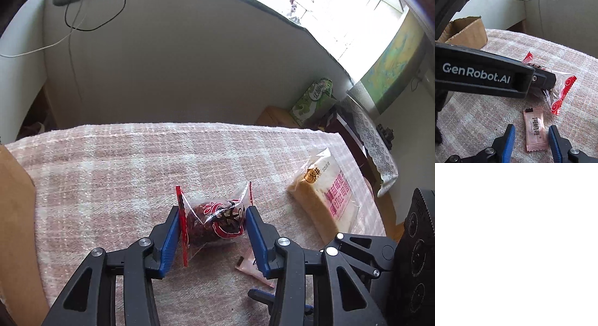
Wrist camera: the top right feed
**How wide does the small pink sachet located at (535,130) measure?**
Something like 2.0 centimetres.

**Could you work out the distance between the small pink sachet located at (535,130) and the cardboard box located at (467,31)?**
Straight line: 20.1 centimetres.

**For my depth test, please say which of the small pink sachet located at (535,130) and the cardboard box located at (467,31) is the farther object.**
The cardboard box is more distant.

